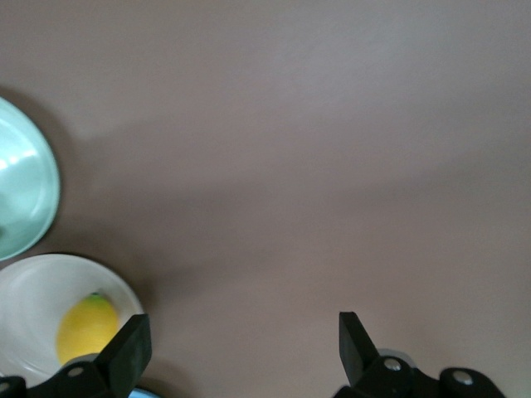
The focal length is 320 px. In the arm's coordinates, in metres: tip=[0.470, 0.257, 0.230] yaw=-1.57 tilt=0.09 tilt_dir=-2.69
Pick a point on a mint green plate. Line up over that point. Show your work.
Mint green plate: pixel (28, 167)
Spot straight below the gripper: (249, 218)
Gap right in the image ~ -0.230 m
Gap up in the image ~ 0.061 m
Image right, in the arm's axes = (cos(yaw), sin(yaw)) = (cos(-1.57), sin(-1.57)) = (0.001, -1.000)
Image up, in the arm's axes = (-sin(yaw), cos(yaw)) = (1.000, 0.001)
Move = gap right * image right + gap up * image up = -0.230 * (0.001, -1.000) + 0.061 * (1.000, 0.001) = (0.061, 0.230) m
Goal = tip + move = (0.470, 0.257) + (0.061, 0.230) = (0.531, 0.487) m
Length of the move = sqrt(0.061**2 + 0.230**2) = 0.238 m
Lined up already (within 0.02 m)? 0.238 >= 0.02, so no
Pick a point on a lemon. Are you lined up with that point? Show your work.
Lemon: pixel (89, 325)
Spot straight below the gripper: (249, 218)
Gap right in the image ~ -0.176 m
Gap up in the image ~ -0.109 m
Image right, in the arm's axes = (cos(yaw), sin(yaw)) = (cos(-1.57), sin(-1.57)) = (0.001, -1.000)
Image up, in the arm's axes = (-sin(yaw), cos(yaw)) = (1.000, 0.001)
Move = gap right * image right + gap up * image up = -0.176 * (0.001, -1.000) + (-0.109) * (1.000, 0.001) = (-0.109, 0.176) m
Goal = tip + move = (0.470, 0.257) + (-0.109, 0.176) = (0.361, 0.433) m
Length of the move = sqrt((-0.109)**2 + 0.176**2) = 0.207 m
Lined up (within 0.02 m)? 0.207 >= 0.02, so no
